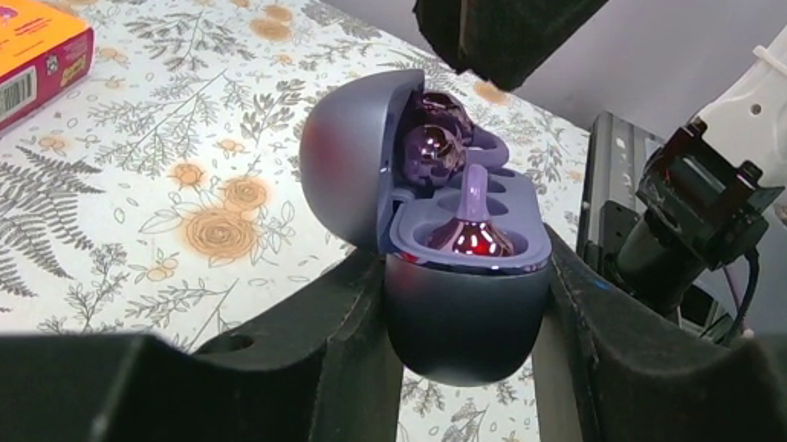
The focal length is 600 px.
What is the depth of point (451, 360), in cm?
9.5
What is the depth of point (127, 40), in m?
0.486
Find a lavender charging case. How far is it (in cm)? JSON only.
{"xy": [463, 314], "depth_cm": 9.0}
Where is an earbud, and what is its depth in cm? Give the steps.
Pixel: (433, 155)
Edge pixels: (431, 185), (436, 124)
Span in the image = sqrt((436 - 431)**2 + (185 - 124)**2) = 61 px
Real span ~ 1.2 cm
Depth = focal length * real span / span in the image = 600 * 1.2 / 61 = 11.8 cm
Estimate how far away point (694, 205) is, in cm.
40.8
